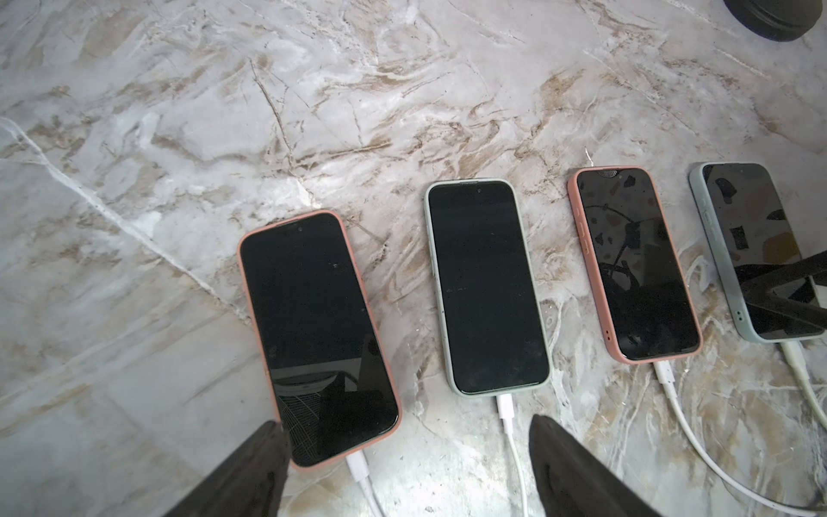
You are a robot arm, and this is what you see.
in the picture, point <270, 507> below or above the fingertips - Below.
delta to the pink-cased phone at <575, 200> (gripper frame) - 14 centimetres right / 3 centimetres up / 17 centimetres forward.
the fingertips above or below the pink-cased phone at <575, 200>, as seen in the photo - Below.
